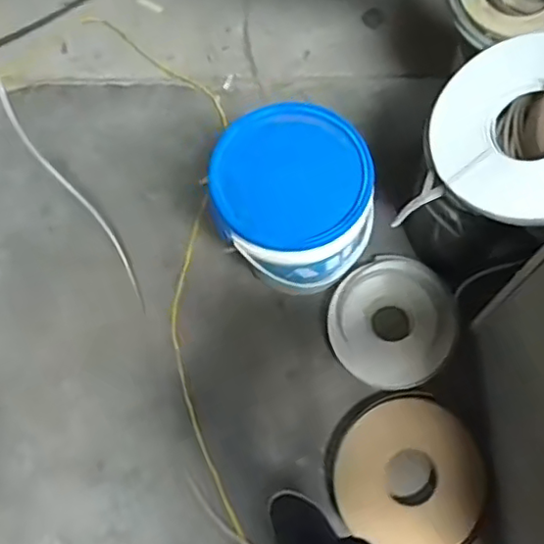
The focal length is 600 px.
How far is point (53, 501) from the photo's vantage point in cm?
136.7

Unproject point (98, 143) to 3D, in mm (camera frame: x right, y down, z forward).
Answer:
(-409, -317, 1536)

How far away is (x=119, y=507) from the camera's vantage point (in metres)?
1.352

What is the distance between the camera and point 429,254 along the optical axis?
4.424ft

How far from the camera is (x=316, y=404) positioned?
1.343 metres

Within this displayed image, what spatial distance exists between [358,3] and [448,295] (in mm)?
893

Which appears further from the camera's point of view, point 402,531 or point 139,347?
point 139,347

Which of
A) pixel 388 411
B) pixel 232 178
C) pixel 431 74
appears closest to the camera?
pixel 232 178

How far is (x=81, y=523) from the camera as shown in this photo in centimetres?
135.5

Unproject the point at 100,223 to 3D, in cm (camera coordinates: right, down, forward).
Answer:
(-37.8, -11.5, 145.7)

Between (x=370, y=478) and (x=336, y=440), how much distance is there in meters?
0.103

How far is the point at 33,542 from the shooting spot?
134.7 cm

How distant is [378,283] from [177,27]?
3.041 ft

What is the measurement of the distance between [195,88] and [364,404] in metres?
0.908

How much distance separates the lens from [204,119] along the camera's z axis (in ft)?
5.303

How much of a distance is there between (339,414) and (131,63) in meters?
1.082

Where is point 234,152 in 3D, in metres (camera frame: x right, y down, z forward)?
(-0.063, -0.222, 1.124)

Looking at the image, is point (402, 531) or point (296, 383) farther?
point (296, 383)

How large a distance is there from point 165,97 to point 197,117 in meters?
0.097

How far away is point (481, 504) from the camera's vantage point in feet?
3.933

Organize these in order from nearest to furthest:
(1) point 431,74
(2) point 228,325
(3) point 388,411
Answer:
1. (3) point 388,411
2. (2) point 228,325
3. (1) point 431,74

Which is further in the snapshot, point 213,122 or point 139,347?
point 213,122

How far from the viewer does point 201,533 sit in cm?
132.1
